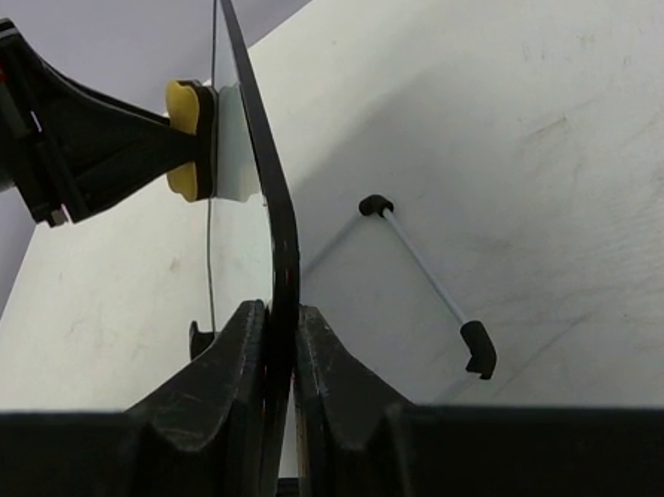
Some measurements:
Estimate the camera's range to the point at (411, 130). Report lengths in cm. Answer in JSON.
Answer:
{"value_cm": 38.0}
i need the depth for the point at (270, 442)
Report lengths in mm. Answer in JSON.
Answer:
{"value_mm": 128}
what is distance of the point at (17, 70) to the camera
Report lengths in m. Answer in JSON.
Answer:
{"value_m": 0.257}
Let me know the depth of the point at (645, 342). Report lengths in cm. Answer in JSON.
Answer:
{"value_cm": 23.0}
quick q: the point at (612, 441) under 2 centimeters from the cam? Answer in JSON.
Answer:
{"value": false}
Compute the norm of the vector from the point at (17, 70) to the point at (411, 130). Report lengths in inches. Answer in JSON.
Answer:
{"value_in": 9.1}
